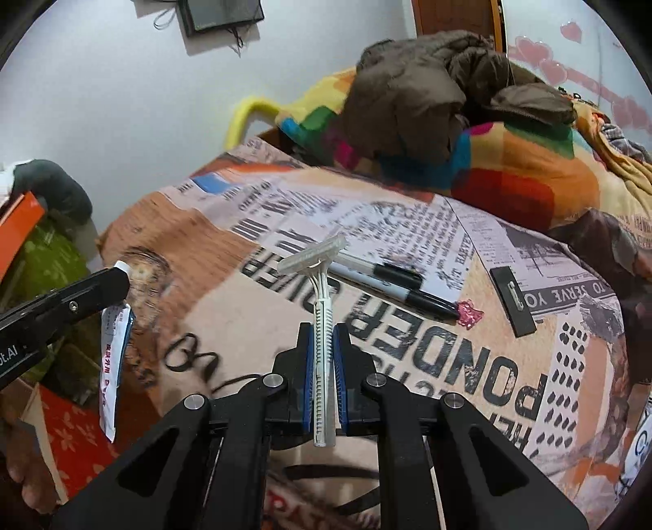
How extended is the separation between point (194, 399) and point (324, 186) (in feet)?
1.14

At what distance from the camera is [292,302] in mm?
232

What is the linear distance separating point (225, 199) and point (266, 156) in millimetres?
305

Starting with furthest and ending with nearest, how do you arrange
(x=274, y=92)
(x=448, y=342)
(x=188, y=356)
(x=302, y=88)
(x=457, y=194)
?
1. (x=302, y=88)
2. (x=274, y=92)
3. (x=457, y=194)
4. (x=188, y=356)
5. (x=448, y=342)

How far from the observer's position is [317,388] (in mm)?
96

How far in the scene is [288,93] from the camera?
118.3 cm

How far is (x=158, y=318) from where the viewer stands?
264 millimetres

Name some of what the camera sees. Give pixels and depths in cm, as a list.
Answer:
- white disposable razor (322,298): 12.9 cm
- pink wrapper (469,313): 18.6 cm
- tube (112,367): 9.2 cm
- flat black clip (512,302): 17.7 cm

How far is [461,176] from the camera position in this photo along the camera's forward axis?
1.084 feet

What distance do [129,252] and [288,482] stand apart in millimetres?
355

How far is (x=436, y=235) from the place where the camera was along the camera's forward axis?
0.826 ft

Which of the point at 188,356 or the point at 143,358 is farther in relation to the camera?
the point at 143,358

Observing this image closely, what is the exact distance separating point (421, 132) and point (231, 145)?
41.41 inches

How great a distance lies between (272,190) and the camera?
386mm

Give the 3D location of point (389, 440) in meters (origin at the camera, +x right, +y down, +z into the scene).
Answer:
(0.018, 0.044, 0.053)

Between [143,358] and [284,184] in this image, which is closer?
[143,358]

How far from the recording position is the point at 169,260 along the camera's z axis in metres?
0.32

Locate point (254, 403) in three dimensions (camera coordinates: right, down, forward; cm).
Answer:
(-1.9, 4.0, 6.6)
